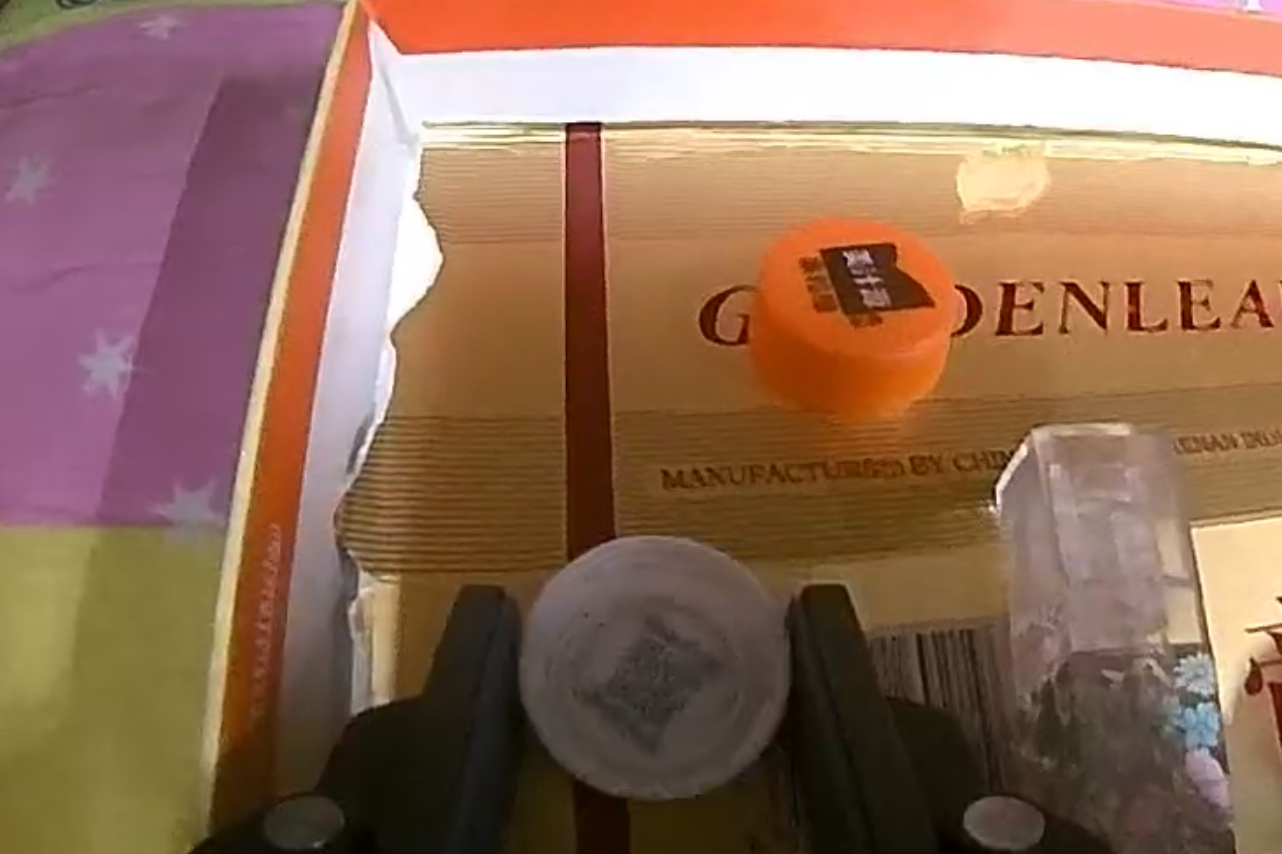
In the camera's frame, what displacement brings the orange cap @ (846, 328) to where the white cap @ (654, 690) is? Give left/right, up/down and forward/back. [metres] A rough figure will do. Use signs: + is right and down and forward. (-0.03, +0.04, -0.03)
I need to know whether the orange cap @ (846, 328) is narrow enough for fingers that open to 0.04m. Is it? yes
